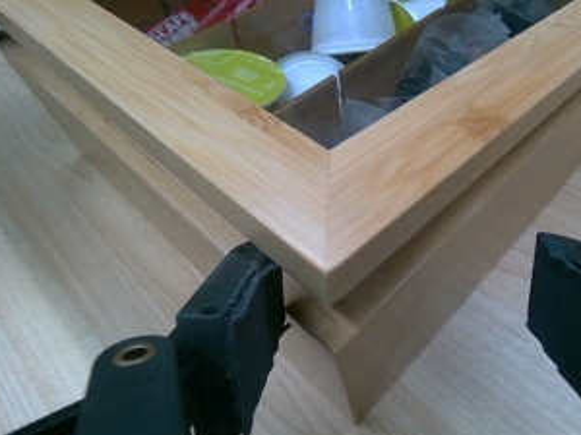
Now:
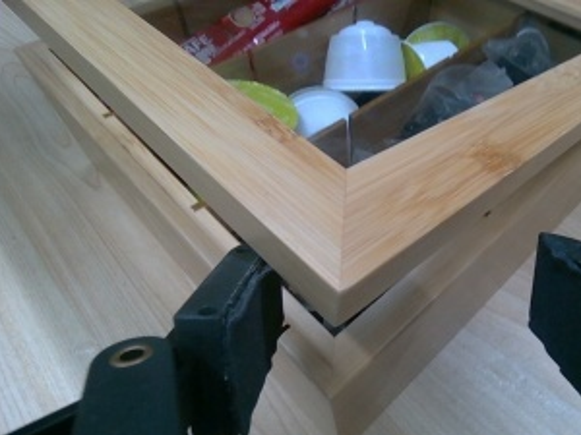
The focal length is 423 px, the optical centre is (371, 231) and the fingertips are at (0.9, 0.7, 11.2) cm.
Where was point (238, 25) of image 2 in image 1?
out of view
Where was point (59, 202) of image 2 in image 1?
[50, 194]
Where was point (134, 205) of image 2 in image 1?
[127, 192]
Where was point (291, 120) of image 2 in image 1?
[278, 85]
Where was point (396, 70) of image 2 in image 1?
[385, 27]
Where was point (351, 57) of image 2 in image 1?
[338, 19]
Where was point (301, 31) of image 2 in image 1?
out of view
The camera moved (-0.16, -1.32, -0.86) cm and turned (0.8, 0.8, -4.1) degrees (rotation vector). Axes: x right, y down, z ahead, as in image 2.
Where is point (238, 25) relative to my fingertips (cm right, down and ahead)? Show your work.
Same point in image 1: out of view, so can't triangulate
Depth by eye: about 24.3 cm
Right of the camera: about -7.7 cm
Down from the camera: about -12.0 cm
From the fingertips = (right, down, depth) - fingertips = (-7.7, -12.0, 24.3) - (0.9, 0.7, 11.2) = (-8.6, -12.7, 13.1) cm
Between the fingers? no
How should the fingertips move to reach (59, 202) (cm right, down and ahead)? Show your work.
Same point in image 1: (50, 194)
Lens distortion: small
Without the rotation = (50, 194) rotated by (-0.8, -0.8, 4.1) degrees = (44, 176)
Disparity in y = 176 - 202 = -26 px
Pixels from centre = 176 - 231 = -55 px
Depth = (focal length * move down - pixels from centre * move ahead) / disparity = (423 * (-1.32) - (-55) * (-0.86)) / (-26) = (-558.36 - 47.3) / (-26) = -605.66 / (-26) = 23.3 cm
Right of the camera: about -17.4 cm
Down from the camera: about -1.7 cm
From the fingertips = (right, down, depth) - fingertips = (-17.4, -1.7, 23.3) - (0.9, 0.7, 11.2) = (-18.3, -2.4, 12.1) cm
Between the fingers? no
